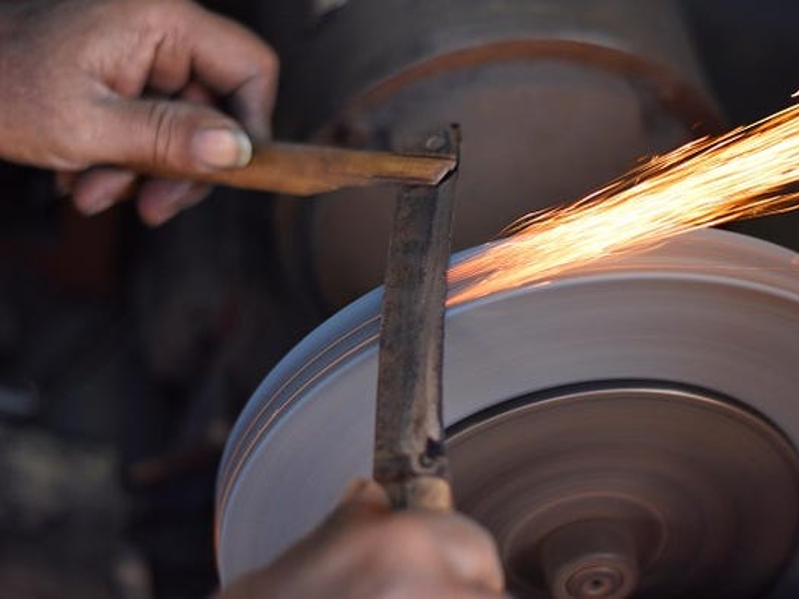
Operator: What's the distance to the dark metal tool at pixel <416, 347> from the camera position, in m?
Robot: 0.792 meters
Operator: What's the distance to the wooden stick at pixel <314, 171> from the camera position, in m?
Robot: 0.875 meters
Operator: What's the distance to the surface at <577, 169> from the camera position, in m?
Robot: 0.981 meters
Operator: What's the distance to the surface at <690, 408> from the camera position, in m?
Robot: 0.883 meters
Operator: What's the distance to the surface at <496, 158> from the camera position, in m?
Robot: 0.971 meters
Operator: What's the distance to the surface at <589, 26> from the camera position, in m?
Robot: 0.934 meters
